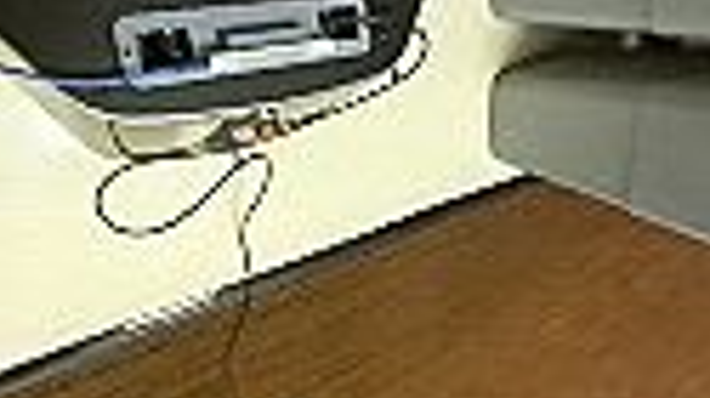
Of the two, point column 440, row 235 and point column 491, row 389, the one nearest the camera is point column 440, row 235.
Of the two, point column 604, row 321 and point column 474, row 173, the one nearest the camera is point column 474, row 173.
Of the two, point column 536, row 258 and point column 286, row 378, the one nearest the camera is point column 286, row 378.
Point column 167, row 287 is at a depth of 854 mm.
